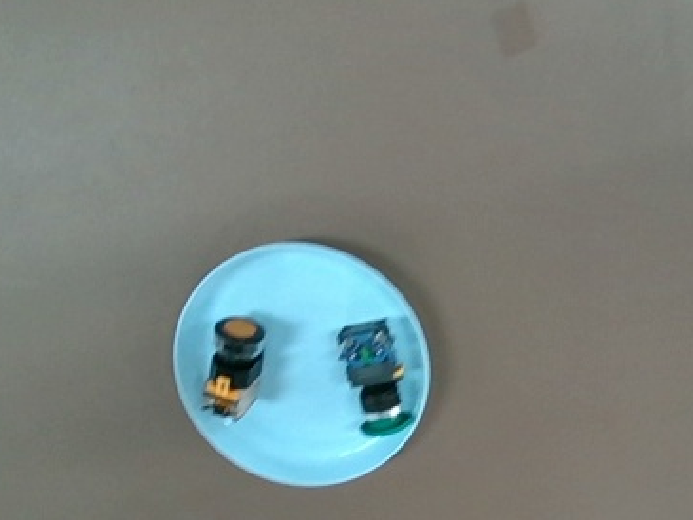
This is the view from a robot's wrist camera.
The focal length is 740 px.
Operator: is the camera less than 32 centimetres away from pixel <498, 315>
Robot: No
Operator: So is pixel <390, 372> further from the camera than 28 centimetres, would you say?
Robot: Yes
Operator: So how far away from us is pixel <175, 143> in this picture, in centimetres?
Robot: 52.5 centimetres
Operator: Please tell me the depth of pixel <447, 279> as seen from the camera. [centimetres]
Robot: 50.9 centimetres
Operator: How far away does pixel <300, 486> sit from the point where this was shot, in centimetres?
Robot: 56.8 centimetres
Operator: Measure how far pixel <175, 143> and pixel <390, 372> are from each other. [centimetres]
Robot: 21.4 centimetres
